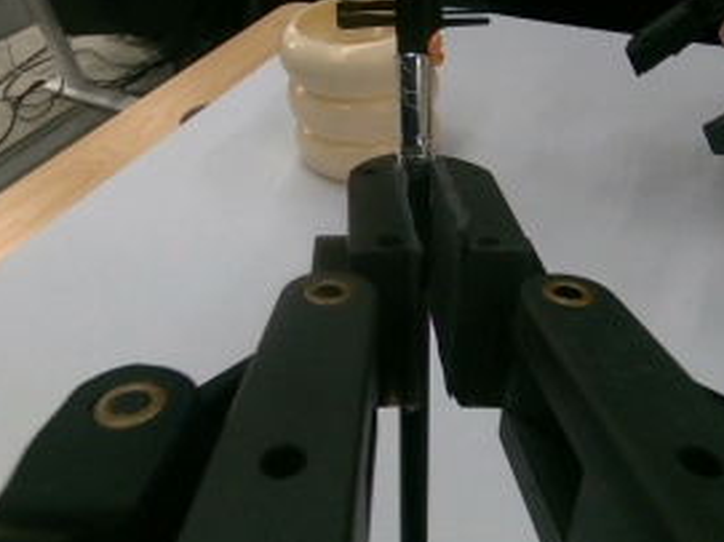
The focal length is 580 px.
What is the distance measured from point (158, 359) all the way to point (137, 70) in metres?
1.830

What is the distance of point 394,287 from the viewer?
9.0 cm

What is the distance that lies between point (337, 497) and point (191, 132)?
461 mm

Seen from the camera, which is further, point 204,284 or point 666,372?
point 204,284

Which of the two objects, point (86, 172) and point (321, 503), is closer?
point (321, 503)

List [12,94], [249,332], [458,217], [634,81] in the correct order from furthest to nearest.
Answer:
[12,94] > [634,81] > [249,332] > [458,217]

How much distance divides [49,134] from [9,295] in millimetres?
1579

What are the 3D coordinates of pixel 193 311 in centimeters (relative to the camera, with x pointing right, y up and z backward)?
(-9.6, -2.3, -33.5)

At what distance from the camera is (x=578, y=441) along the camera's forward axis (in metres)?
0.064

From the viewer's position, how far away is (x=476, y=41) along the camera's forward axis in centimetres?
53.6

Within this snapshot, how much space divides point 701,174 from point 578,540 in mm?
389

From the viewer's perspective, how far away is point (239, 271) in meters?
0.354

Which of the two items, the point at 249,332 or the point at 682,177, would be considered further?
the point at 682,177

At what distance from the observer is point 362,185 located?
10.9cm

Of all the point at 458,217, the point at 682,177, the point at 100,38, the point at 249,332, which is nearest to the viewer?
the point at 458,217

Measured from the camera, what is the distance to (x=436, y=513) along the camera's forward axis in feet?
0.798

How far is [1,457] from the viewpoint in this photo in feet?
0.924

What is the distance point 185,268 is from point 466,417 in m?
0.193

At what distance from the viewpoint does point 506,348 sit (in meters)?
0.089

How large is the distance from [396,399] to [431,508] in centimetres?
17.5

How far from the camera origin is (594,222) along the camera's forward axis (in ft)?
1.173

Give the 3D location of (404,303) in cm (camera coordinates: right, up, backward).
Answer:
(0.7, -0.5, -9.1)

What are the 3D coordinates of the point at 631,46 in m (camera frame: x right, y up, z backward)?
(0.162, 0.134, -0.338)
